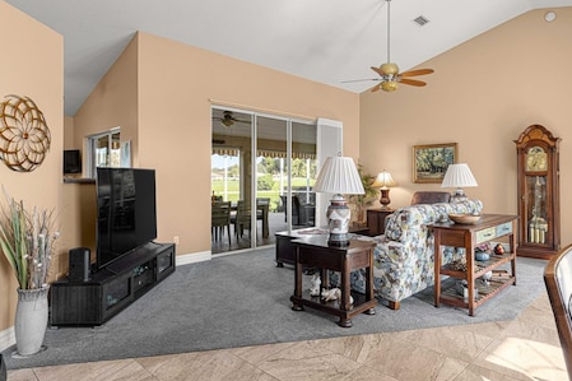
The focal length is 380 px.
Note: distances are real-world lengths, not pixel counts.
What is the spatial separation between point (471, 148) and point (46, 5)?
5968 millimetres

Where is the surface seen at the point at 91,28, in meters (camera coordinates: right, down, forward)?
(-2.26, -1.90, 4.48)

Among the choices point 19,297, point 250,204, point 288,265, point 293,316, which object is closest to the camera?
point 19,297

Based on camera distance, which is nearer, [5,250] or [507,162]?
[5,250]

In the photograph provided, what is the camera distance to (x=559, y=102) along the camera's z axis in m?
5.10

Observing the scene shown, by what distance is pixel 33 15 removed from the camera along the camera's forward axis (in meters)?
4.09

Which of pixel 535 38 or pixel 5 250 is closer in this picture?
pixel 5 250

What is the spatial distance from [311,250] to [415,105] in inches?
179

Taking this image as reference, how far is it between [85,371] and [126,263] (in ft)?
4.16

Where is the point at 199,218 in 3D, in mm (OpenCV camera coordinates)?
(-1176, 378, 5312)

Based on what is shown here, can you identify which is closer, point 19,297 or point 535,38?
point 19,297

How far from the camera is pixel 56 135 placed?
336 cm

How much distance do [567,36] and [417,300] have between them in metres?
4.52

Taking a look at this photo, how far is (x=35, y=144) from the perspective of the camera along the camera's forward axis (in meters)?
3.09

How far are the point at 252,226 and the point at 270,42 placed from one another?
2771 mm

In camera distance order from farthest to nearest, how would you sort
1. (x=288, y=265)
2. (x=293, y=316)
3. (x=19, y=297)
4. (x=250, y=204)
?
1. (x=250, y=204)
2. (x=288, y=265)
3. (x=293, y=316)
4. (x=19, y=297)

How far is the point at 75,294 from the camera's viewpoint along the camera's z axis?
312 centimetres

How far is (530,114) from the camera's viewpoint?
5361 mm

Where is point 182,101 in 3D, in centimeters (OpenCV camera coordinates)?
(-136, -120, 509)

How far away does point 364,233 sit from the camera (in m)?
6.28

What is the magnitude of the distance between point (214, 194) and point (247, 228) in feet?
2.61

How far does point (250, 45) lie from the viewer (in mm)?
5273

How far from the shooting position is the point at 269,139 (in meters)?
6.15
